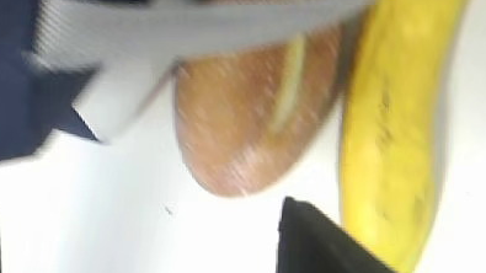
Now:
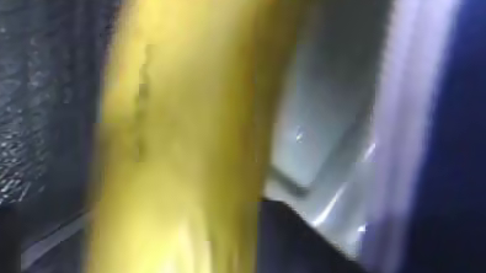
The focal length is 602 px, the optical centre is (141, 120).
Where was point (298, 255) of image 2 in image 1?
on the gripper
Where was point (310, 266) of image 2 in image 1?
on the gripper
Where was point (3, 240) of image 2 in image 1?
on the gripper
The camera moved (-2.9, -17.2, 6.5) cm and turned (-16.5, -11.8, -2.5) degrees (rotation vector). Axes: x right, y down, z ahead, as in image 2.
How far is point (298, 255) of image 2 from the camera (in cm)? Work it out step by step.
Same point in image 1: it moves with the camera, so can't triangulate
Depth by eye ≈ 9.7 cm
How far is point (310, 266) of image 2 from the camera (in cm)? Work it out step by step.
Same point in image 1: it moves with the camera, so can't triangulate
Depth by eye ≈ 9.3 cm
